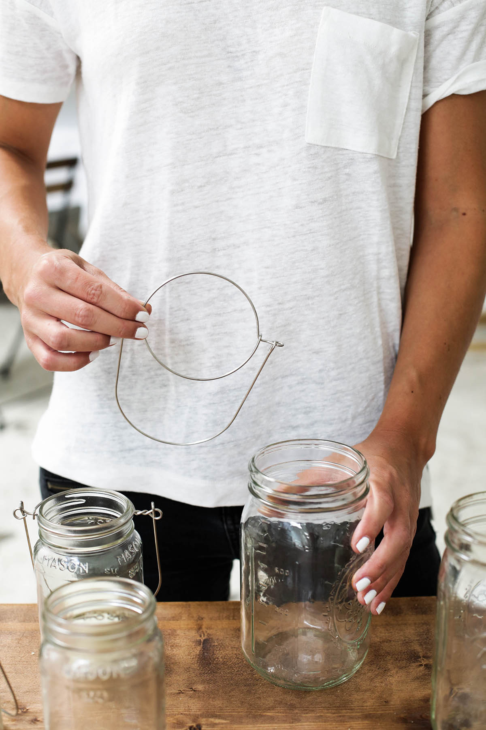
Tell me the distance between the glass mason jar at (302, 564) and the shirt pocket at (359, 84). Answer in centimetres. About 41.2 centimeters.
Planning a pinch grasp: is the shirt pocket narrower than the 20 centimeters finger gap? Yes
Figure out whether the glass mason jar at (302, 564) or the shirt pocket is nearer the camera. The glass mason jar, it seems.
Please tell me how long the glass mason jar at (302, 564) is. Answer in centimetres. close to 17.6 centimeters
